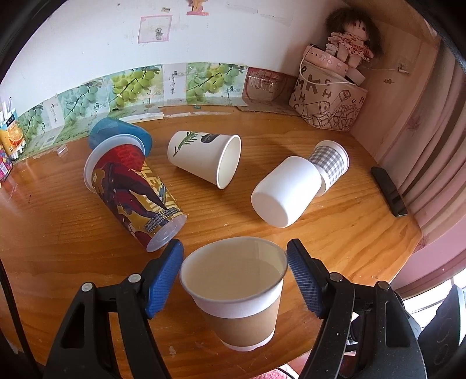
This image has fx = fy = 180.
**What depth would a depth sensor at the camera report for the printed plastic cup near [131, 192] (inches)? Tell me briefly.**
Somewhere near 5.6 inches.

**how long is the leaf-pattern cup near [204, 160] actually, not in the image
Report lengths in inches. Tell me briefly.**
Best guess, 3.9 inches.

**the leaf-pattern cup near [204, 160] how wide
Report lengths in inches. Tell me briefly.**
I'd estimate 2.2 inches.

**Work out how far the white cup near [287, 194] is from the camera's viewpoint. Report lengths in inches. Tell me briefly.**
Somewhere near 7.5 inches.

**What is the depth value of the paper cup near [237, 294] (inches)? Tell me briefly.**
It's roughly 3.1 inches from the lens.

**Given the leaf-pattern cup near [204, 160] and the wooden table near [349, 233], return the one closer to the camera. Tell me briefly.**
That would be the leaf-pattern cup.

